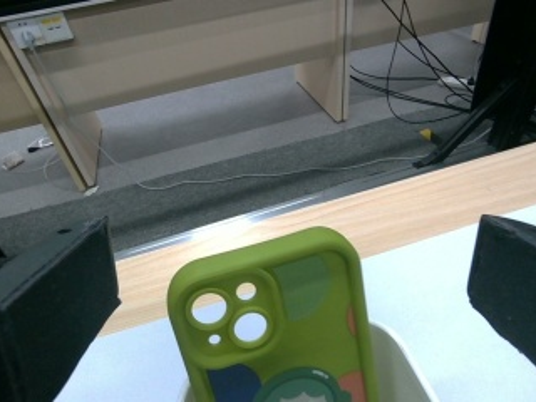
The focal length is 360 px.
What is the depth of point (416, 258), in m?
0.296
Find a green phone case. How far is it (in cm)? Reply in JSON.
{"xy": [277, 312], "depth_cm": 13.5}
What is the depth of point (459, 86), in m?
1.812
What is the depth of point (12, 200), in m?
1.570
